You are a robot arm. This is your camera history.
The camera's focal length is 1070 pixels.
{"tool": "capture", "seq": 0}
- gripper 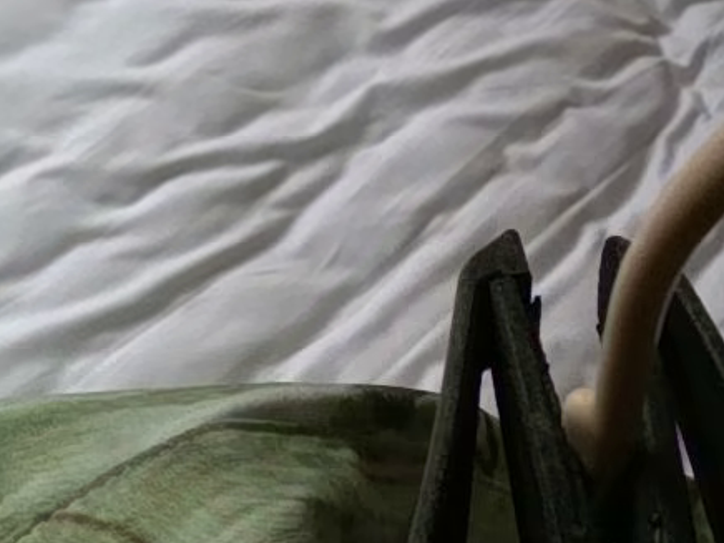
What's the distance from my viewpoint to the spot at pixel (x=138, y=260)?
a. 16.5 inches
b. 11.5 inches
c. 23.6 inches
c. 23.6 inches
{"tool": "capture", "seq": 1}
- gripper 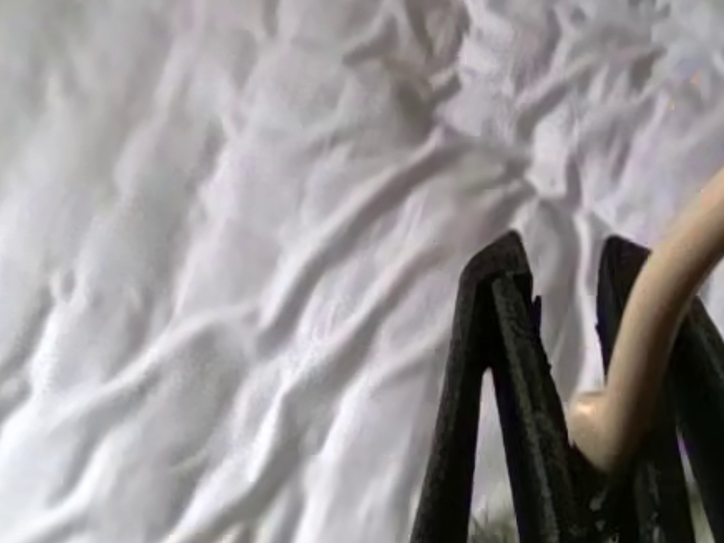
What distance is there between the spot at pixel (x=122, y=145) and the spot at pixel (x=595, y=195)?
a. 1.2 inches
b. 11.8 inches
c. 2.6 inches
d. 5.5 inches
b. 11.8 inches
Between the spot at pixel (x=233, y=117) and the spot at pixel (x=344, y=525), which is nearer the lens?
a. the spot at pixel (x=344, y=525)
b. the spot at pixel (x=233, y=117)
a. the spot at pixel (x=344, y=525)
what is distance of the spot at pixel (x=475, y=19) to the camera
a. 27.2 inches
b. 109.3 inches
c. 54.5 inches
a. 27.2 inches
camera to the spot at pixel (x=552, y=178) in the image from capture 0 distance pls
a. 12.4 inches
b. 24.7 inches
b. 24.7 inches
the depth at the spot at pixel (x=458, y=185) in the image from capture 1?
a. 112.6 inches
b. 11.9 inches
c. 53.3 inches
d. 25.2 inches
d. 25.2 inches
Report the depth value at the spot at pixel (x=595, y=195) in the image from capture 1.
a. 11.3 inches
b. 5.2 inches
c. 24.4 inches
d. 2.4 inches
c. 24.4 inches
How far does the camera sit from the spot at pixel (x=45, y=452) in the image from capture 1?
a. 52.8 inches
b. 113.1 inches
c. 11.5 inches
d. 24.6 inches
d. 24.6 inches
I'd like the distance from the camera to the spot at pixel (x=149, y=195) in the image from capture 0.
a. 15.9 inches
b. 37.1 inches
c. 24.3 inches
c. 24.3 inches
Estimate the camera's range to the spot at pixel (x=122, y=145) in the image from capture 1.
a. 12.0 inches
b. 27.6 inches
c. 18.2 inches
b. 27.6 inches
